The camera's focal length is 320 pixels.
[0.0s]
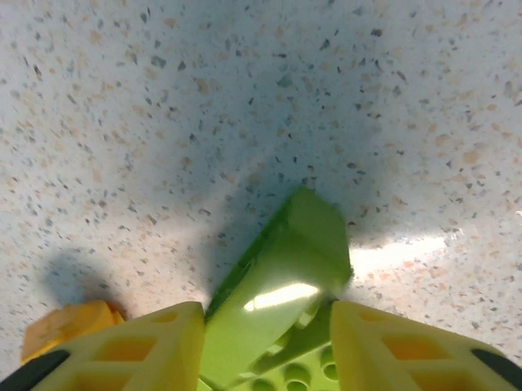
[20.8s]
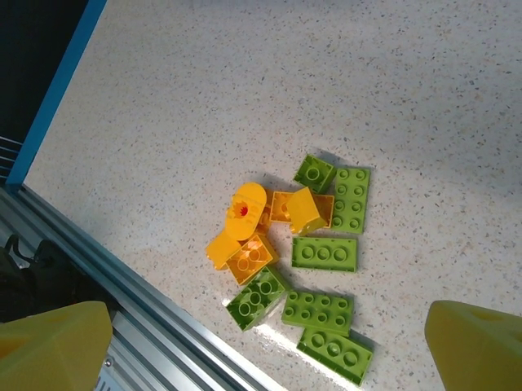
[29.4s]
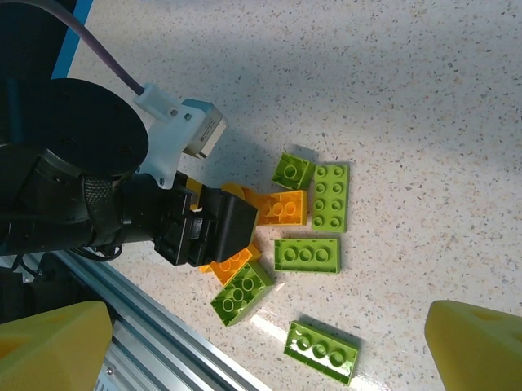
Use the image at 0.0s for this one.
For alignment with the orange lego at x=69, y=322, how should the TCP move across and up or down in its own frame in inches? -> 3.0 in to the left / 1.0 in down
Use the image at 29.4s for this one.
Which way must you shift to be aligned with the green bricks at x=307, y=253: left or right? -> right
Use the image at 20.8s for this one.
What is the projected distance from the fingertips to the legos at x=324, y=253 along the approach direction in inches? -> 7.4 in
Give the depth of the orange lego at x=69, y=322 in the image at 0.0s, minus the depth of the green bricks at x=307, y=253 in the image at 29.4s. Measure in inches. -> -7.2 in
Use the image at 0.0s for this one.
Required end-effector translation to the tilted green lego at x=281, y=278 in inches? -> 0.2 in to the right / 0.6 in up / 0.0 in back
